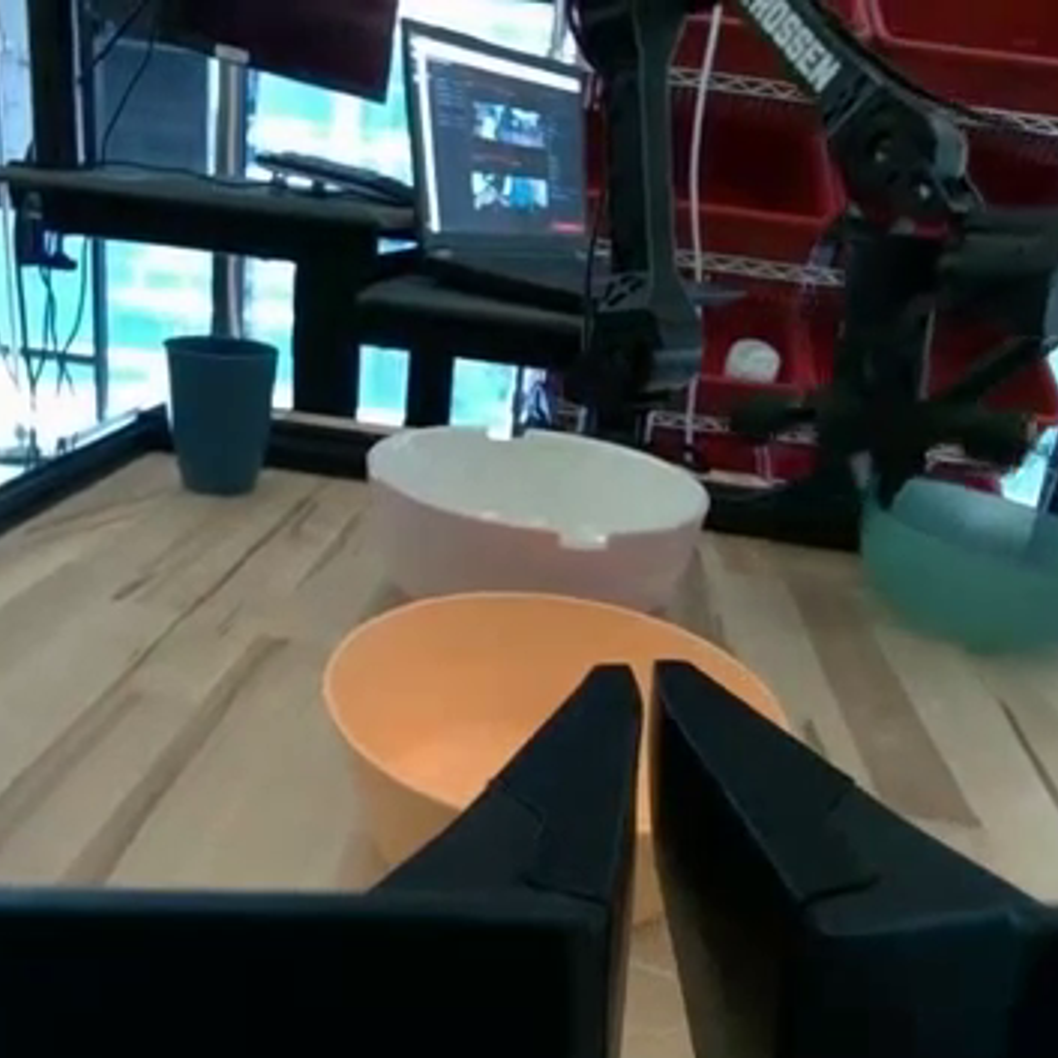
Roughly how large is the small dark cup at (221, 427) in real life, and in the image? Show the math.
Real span ≈ 11.2 cm
Endpoints: (221, 337), (221, 493)
Span in the image = 493 - 337 = 156 px
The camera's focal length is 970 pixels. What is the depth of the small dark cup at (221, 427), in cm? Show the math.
Depth = focal length × real span / span in the image = 970 × 11.2 / 156 = 69.6 cm
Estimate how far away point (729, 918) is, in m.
0.07
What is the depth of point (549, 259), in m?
1.23
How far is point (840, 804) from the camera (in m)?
0.07
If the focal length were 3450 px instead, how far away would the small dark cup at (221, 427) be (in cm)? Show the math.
Depth = focal length × real span / span in the image = 3450 × 11.2 / 156 = 247.7 cm
